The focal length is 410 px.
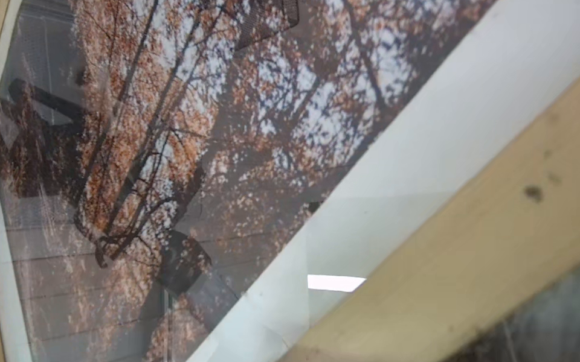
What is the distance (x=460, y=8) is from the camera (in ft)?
0.26

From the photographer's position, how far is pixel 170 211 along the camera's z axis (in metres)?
0.16

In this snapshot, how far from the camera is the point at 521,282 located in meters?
0.08

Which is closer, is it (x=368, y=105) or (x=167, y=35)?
(x=368, y=105)

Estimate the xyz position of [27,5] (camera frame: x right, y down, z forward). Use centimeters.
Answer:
(-17.2, -10.9, 27.4)

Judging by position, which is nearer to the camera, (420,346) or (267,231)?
(420,346)

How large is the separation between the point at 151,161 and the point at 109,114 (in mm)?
43

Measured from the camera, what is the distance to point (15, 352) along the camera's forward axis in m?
0.29

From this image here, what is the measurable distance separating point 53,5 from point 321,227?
0.731ft

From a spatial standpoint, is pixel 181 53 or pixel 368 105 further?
pixel 181 53

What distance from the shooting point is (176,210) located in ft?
0.53

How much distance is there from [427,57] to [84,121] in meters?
0.19

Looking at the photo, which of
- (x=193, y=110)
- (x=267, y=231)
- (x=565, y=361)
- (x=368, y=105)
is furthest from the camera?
(x=193, y=110)

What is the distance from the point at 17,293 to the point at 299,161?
0.27 m

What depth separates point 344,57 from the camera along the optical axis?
0.10 m

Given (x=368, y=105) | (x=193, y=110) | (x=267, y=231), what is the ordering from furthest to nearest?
(x=193, y=110) → (x=267, y=231) → (x=368, y=105)

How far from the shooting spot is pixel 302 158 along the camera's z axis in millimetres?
115

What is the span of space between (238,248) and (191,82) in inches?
2.36

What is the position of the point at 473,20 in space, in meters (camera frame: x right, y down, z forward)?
(0.037, -0.030, 0.078)

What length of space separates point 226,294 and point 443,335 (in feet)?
0.25

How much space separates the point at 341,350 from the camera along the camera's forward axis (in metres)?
0.10

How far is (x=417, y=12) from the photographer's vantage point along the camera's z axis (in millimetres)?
88

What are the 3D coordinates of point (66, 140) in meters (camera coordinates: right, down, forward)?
(-0.123, -0.021, 0.232)
